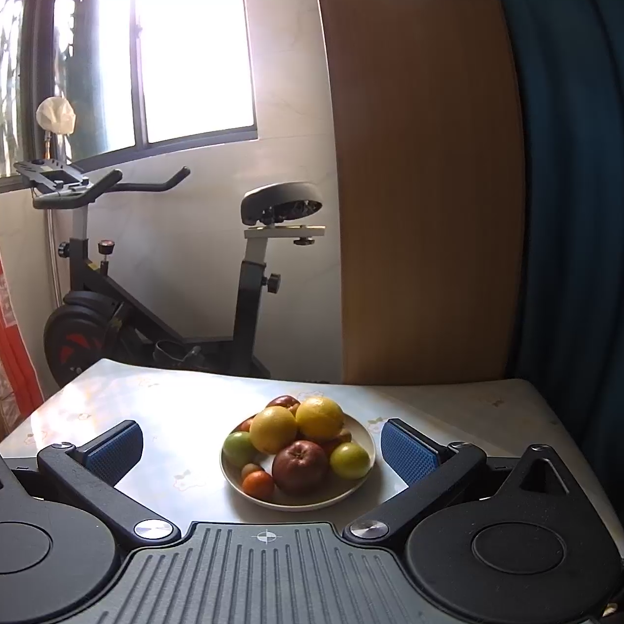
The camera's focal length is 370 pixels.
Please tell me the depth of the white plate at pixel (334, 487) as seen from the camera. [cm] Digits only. 39.9
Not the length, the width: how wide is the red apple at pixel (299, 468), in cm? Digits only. 6.5
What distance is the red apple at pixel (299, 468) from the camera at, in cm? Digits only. 37.6
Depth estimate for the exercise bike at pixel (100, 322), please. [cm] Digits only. 109.2
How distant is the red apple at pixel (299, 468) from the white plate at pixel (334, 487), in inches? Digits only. 2.4
